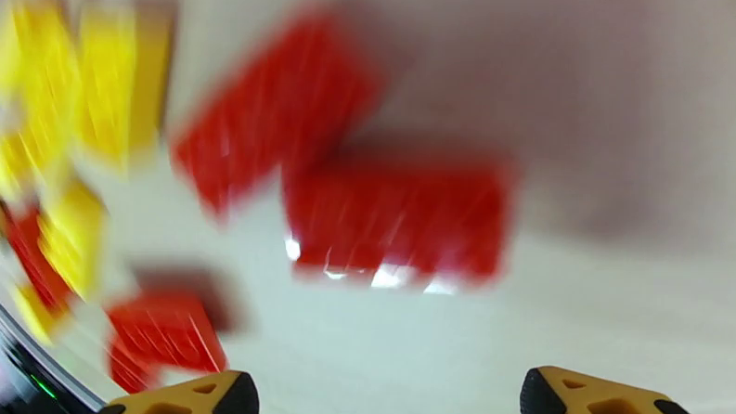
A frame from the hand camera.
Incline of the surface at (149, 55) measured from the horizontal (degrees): 87 deg
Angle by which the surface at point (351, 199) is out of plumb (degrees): 90 deg
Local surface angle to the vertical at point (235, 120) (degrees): 88 deg
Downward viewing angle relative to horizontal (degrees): 65 deg
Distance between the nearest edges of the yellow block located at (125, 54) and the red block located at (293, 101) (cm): 1.9 cm
